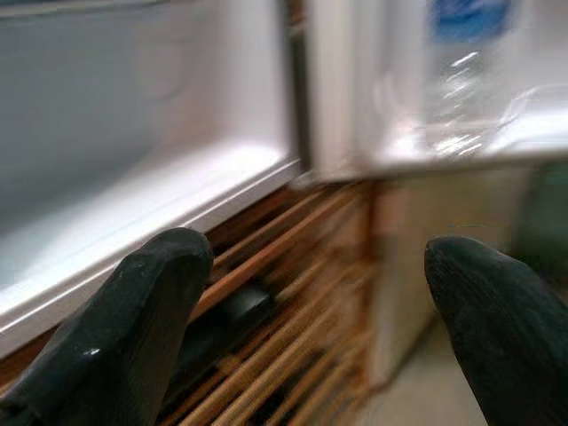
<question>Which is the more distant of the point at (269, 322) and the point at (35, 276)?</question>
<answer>The point at (269, 322)</answer>
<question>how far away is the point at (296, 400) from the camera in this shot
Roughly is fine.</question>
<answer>Roughly 604 mm</answer>
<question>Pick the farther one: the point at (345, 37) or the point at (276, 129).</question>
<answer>The point at (276, 129)</answer>
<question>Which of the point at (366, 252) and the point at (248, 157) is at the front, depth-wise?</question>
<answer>The point at (248, 157)</answer>
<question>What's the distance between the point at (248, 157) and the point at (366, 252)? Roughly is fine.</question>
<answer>Roughly 266 mm</answer>
